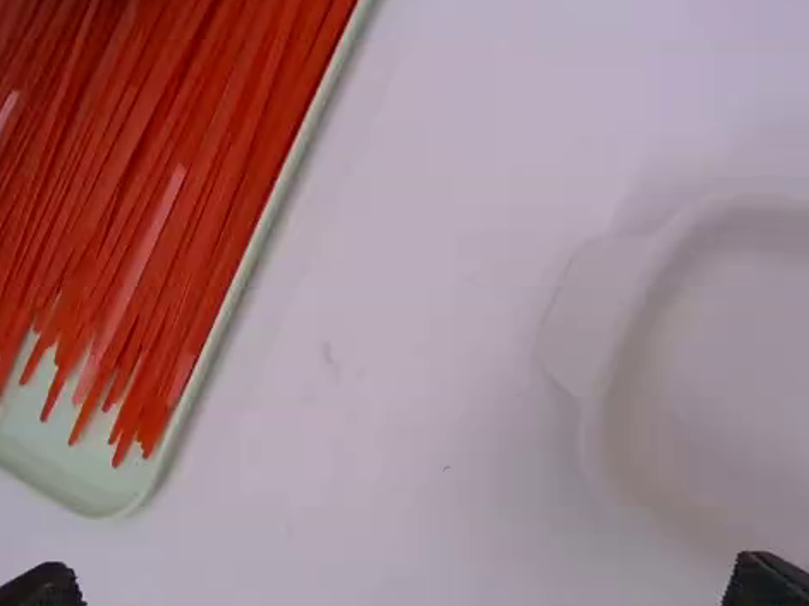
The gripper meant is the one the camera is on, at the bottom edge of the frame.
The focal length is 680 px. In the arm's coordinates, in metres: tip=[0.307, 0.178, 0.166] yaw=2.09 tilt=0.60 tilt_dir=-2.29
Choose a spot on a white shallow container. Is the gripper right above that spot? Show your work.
White shallow container: pixel (785, 375)
Spot straight below the gripper: (509, 477)
Error right in the image ≈ 0.112 m
Error up in the image ≈ 0.041 m
Image right, in the arm's axes = (cos(yaw), sin(yaw)) = (cos(2.09), sin(2.09)) = (-0.496, 0.868)
Image up, in the arm's axes = (-sin(yaw), cos(yaw)) = (-0.868, -0.496)
Move = error right × image right + error up × image up = 0.112 × (-0.496, 0.868) + 0.041 × (-0.868, -0.496) = (-0.091, 0.077) m
New position = tip + move = (0.307, 0.178) + (-0.091, 0.077) = (0.216, 0.255) m
Distance to move = √((-0.091)² + 0.077²) = 0.119 m
Lined up (within 0.02 m)? 0.119 ≥ 0.02, so no
